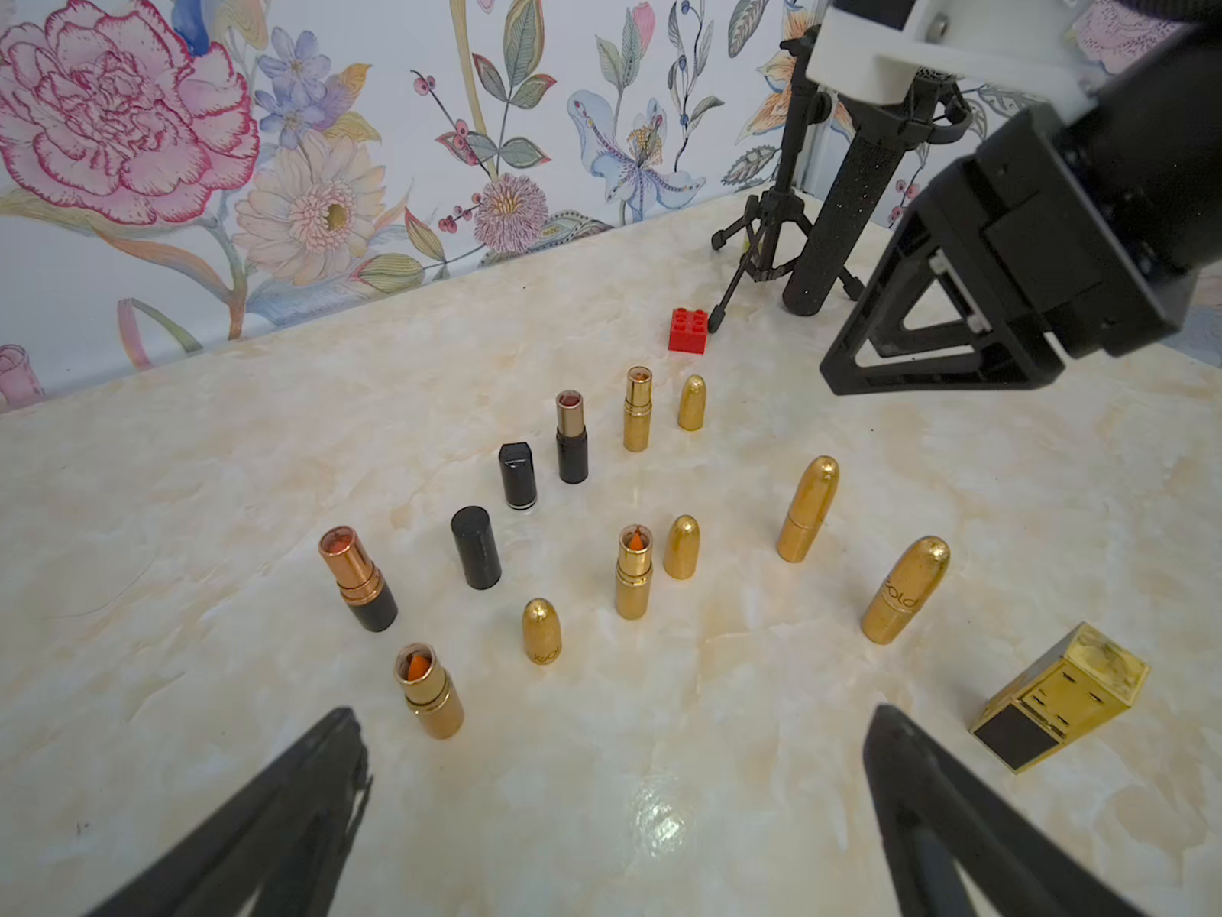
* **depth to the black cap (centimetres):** 27.1
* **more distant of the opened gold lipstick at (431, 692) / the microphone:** microphone
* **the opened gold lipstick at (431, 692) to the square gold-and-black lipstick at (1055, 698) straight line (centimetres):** 25.4
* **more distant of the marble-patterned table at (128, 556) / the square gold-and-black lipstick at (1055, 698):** marble-patterned table
